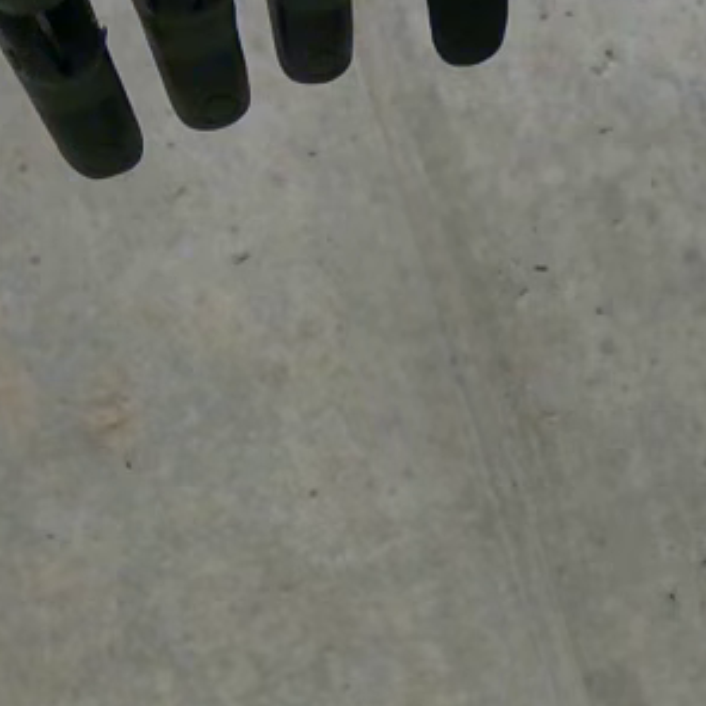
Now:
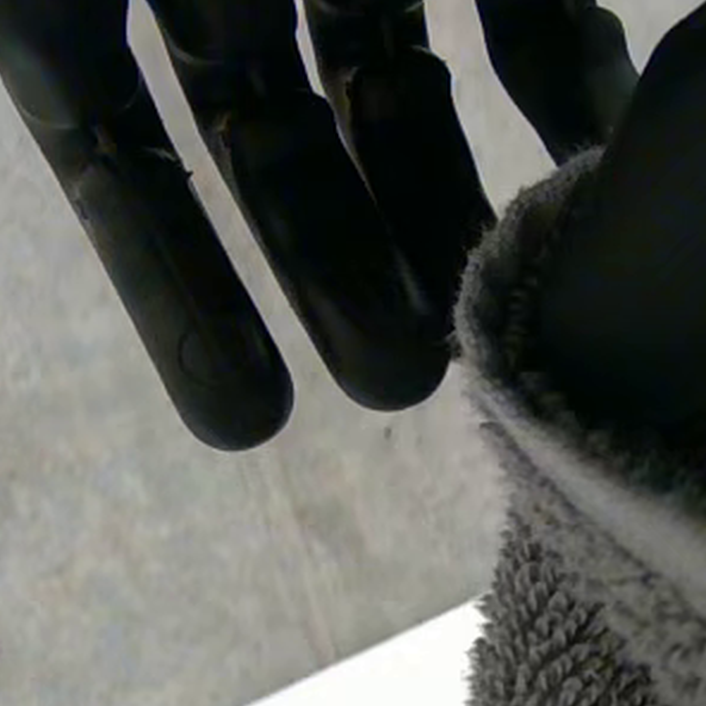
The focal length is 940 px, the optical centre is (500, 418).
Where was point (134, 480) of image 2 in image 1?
[435, 650]
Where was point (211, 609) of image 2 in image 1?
out of view
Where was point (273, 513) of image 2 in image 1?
[562, 680]
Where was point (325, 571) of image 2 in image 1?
out of view
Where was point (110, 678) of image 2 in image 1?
out of view
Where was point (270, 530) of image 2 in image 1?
[559, 697]
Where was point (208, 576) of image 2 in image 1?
out of view
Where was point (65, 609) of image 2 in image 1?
out of view
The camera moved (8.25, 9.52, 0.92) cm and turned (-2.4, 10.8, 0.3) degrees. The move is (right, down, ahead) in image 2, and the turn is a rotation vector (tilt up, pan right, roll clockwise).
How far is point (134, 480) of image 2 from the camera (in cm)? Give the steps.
In image 1: (435, 650)
Lens distortion: small
With the camera's turn undone = (435, 650) rotated by (2.4, -10.8, -0.3) degrees = (255, 616)
Parallax in y = 616 - 480 = 136 px
Pixels from centre = 616 - 418 = 198 px
Depth = (focal length · move down - pixels from centre · move ahead) / parallax = (940 · 9.52 - 198 · 0.92) / 136 = (8948.8 - 182.16) / 136 = 8766.64 / 136 = 64.5 cm
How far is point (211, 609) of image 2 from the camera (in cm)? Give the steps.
In image 1: out of view, so can't triangulate
Estimated depth ≈ 66.9 cm
